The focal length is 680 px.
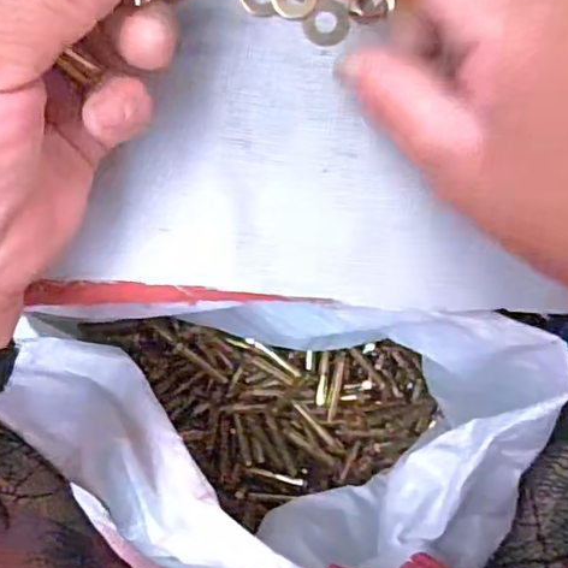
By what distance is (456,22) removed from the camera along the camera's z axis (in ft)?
0.60

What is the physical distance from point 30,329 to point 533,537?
34.6 centimetres

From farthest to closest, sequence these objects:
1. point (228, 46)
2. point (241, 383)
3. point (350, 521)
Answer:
point (241, 383), point (350, 521), point (228, 46)

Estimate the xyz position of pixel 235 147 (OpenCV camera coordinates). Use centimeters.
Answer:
(-1.9, -5.0, 25.2)

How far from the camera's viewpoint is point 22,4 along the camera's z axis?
0.17 meters

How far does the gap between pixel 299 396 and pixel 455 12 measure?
0.42m

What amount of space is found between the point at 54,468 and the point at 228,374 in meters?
0.22

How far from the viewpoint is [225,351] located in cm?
55.3

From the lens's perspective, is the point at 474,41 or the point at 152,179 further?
the point at 152,179

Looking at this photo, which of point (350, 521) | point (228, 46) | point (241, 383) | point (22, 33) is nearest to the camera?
point (22, 33)

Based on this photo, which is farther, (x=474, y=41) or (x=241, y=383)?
(x=241, y=383)

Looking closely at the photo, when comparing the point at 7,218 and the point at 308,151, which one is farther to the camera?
the point at 308,151

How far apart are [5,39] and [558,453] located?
1.176ft

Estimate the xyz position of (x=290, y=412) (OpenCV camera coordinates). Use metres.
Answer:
(0.004, 0.107, 0.562)

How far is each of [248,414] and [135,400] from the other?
0.16 meters

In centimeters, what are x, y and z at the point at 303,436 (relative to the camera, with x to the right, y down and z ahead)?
(1.5, 12.7, 56.1)

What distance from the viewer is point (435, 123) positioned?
19.9cm

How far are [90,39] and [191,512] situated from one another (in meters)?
0.25

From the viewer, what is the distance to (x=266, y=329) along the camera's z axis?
0.43 metres

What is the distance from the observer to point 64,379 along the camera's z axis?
431mm

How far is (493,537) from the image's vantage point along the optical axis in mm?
407

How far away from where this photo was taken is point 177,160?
9.88 inches

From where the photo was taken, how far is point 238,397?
56.7cm
